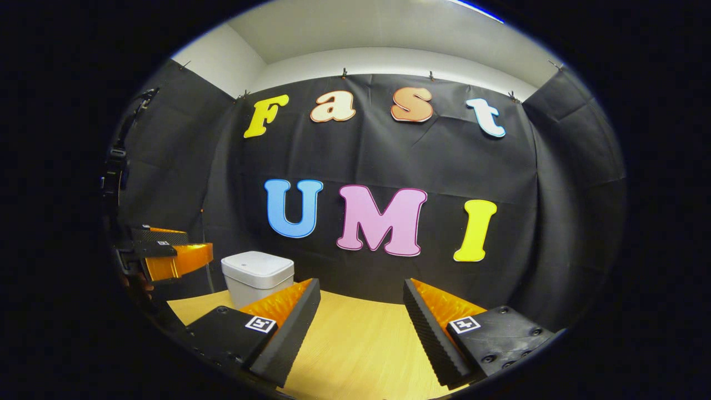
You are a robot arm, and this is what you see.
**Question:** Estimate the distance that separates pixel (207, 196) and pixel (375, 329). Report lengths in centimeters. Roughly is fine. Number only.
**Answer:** 106

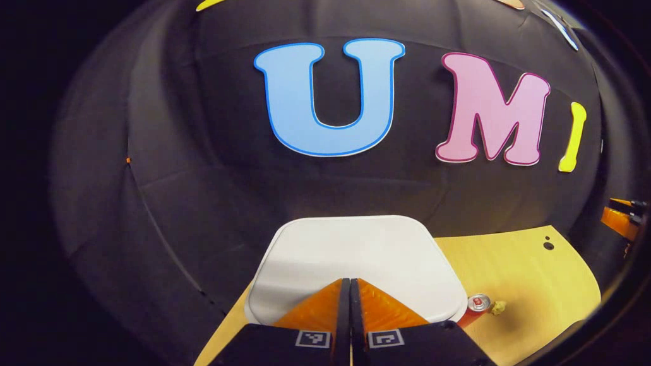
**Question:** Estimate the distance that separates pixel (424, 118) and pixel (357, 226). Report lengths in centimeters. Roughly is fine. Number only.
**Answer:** 33

